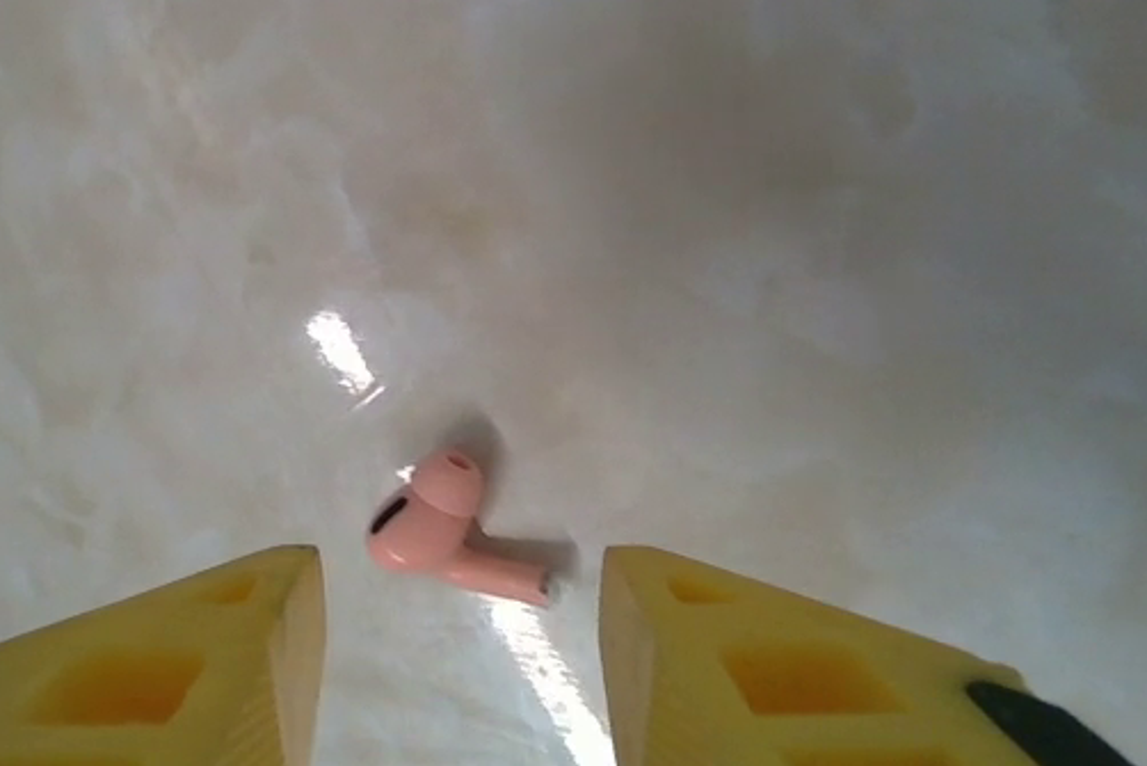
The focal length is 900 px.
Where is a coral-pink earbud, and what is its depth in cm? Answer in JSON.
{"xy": [419, 531], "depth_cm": 14.8}
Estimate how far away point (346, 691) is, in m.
0.164
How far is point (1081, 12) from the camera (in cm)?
12.2
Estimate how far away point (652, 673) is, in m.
0.071
